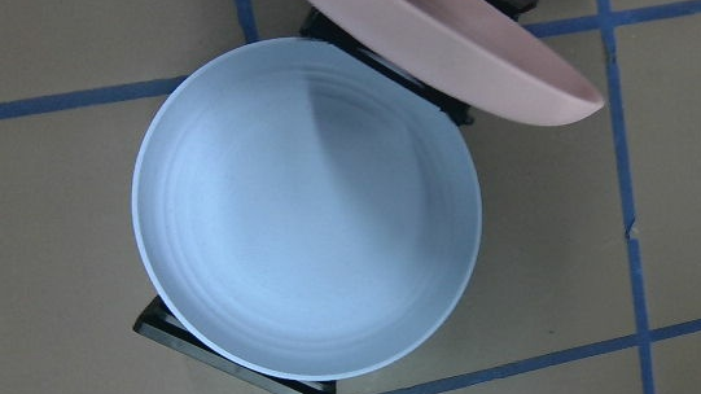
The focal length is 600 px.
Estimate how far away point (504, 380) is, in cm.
44.9
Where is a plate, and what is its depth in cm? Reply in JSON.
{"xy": [306, 196], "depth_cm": 37.9}
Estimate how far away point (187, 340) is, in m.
0.33
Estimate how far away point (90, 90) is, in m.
0.37
